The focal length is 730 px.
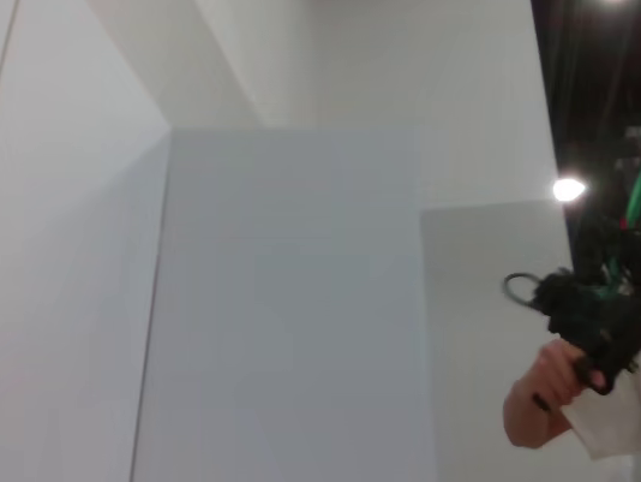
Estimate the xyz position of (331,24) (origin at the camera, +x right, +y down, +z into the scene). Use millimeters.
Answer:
(41, -772, 2613)

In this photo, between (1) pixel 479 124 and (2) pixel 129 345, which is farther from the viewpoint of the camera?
(1) pixel 479 124

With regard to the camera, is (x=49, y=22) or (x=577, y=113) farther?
(x=577, y=113)

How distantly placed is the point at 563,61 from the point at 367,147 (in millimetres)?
3556

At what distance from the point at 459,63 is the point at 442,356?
1022 mm

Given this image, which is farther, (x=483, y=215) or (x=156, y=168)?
(x=483, y=215)

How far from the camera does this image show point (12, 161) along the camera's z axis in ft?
2.565

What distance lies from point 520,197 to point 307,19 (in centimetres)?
103.4

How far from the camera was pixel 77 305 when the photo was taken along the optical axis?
2.884ft

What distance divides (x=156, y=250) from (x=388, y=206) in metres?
0.359

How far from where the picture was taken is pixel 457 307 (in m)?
2.005

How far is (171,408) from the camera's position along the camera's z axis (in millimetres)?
1002

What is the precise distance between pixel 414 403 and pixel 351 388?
87 millimetres

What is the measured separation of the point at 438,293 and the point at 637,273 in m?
0.691

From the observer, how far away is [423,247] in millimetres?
2119

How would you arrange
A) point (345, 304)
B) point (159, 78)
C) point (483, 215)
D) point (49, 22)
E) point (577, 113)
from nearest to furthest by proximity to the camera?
1. point (49, 22)
2. point (345, 304)
3. point (159, 78)
4. point (483, 215)
5. point (577, 113)

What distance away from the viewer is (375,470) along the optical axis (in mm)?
934

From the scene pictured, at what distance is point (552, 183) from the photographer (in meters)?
2.144

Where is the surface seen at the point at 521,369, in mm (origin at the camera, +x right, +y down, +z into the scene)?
(517, 331, 1888)

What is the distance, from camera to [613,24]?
401.6 centimetres

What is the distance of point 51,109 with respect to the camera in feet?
2.838

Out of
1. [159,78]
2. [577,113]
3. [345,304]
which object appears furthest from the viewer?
[577,113]

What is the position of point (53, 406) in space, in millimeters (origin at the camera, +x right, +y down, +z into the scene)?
(-292, 181, 808)
